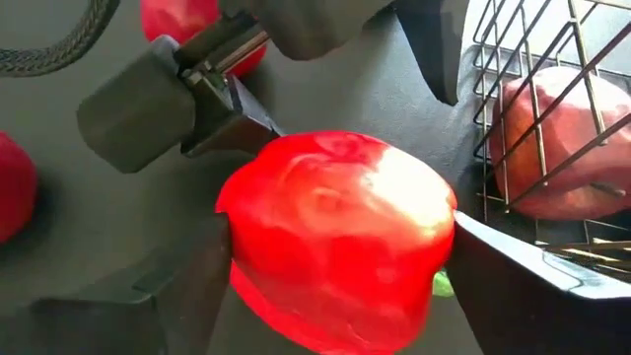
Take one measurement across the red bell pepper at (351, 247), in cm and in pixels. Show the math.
Physical size ≈ 6.7 cm
Opposite edges: (217, 199), (432, 276)
Size in the image = √((432 − 217)² + (276 − 199)²) = 228 px
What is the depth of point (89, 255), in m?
0.12
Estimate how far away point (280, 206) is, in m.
0.09
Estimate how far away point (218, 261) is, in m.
0.09
